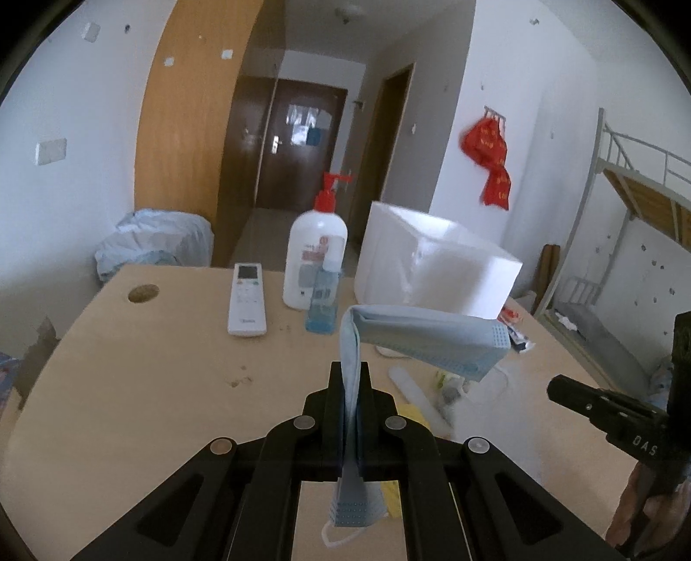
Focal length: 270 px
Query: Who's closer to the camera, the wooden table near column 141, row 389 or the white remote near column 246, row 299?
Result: the wooden table
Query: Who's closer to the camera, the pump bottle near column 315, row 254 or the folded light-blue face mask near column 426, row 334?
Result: the folded light-blue face mask
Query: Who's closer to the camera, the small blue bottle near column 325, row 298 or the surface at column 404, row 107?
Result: the small blue bottle near column 325, row 298
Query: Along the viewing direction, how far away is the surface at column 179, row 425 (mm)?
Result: ~184 mm
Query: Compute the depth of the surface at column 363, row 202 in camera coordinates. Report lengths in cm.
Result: ~294.8 cm
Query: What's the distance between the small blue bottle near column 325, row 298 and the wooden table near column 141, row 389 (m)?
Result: ~0.247 m
